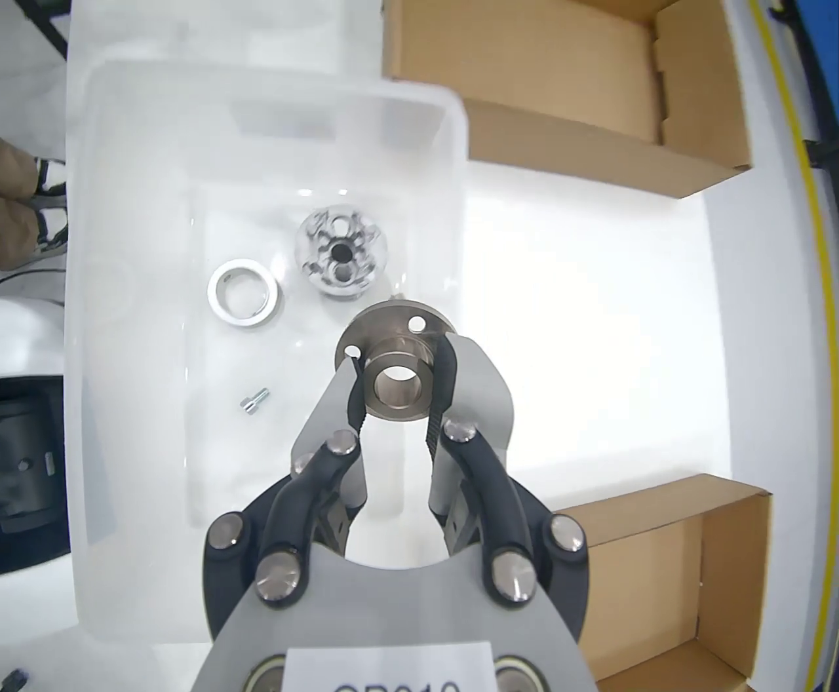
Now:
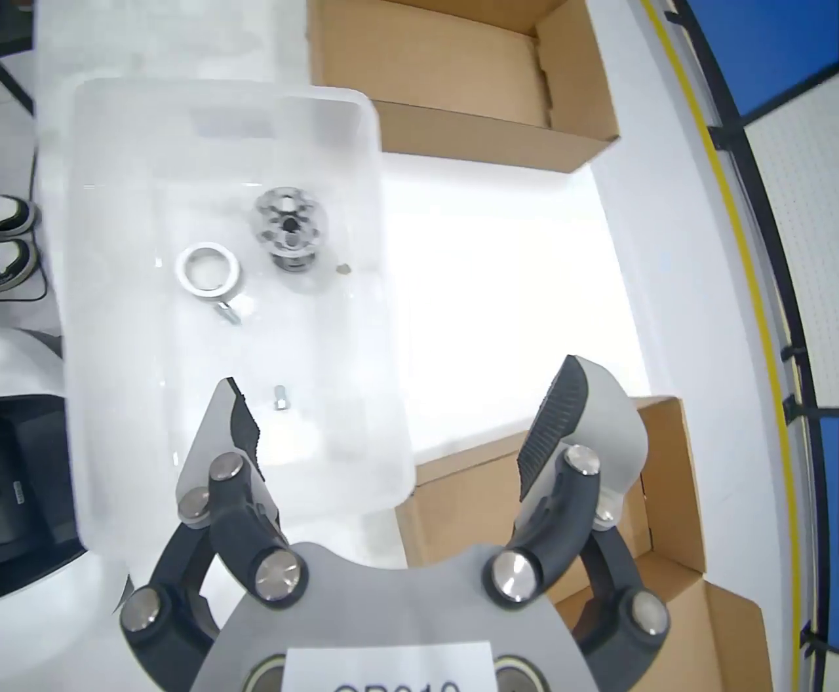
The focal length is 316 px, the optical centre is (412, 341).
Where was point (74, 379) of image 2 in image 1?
[78, 432]
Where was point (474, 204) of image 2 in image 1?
[559, 232]
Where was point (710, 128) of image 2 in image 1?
[808, 145]
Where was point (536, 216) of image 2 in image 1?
[631, 251]
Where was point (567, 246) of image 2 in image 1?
[664, 291]
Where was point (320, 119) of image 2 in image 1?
[393, 124]
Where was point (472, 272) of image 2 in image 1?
[548, 315]
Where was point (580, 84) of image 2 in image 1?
[709, 95]
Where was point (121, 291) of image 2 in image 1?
[147, 308]
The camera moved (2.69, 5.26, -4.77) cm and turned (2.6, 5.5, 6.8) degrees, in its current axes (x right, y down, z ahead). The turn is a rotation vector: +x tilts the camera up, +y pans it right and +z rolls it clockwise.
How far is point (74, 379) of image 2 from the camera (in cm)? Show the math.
Same point in image 1: (78, 432)
Lens distortion: too large to triangulate
Depth ≈ 18.4 cm
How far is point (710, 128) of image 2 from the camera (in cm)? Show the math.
Same point in image 1: (808, 145)
Lens distortion: too large to triangulate
Depth ≈ 134.6 cm
